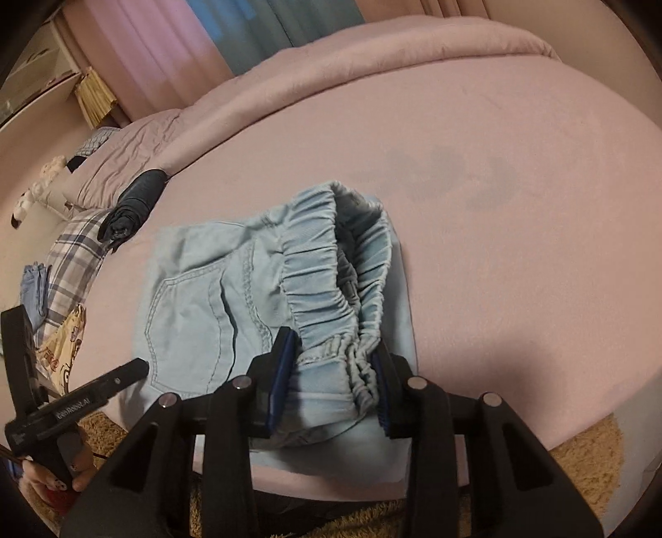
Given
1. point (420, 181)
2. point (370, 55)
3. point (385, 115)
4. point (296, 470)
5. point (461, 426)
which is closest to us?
point (461, 426)

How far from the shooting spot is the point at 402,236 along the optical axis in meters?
0.177

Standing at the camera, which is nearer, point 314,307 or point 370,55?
point 314,307

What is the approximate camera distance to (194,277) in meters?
0.208

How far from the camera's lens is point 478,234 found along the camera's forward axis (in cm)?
15.3

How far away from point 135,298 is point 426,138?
17.72 inches

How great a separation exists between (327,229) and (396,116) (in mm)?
275

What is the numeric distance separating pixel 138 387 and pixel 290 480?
177mm

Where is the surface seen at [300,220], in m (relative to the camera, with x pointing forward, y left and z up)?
(0.120, 0.016, 0.025)

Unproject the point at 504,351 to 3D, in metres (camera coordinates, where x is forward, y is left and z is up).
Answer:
(0.109, -0.091, -0.041)

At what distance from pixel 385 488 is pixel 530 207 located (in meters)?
0.209

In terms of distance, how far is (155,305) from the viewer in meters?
0.207

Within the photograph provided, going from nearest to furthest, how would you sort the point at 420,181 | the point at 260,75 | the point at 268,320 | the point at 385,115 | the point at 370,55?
1. the point at 268,320
2. the point at 420,181
3. the point at 385,115
4. the point at 370,55
5. the point at 260,75

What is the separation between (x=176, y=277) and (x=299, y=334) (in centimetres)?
17.5

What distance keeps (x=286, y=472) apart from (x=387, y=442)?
6.7cm

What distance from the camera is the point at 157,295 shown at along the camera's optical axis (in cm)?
21.0

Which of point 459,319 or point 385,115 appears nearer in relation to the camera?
point 459,319

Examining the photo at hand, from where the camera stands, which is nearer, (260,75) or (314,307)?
(314,307)

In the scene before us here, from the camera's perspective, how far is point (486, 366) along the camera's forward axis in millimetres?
109

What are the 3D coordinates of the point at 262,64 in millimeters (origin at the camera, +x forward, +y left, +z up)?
(801, 307, 907)

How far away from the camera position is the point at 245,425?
0.062 m

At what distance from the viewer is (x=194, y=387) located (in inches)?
6.29

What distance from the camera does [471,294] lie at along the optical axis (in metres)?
0.134
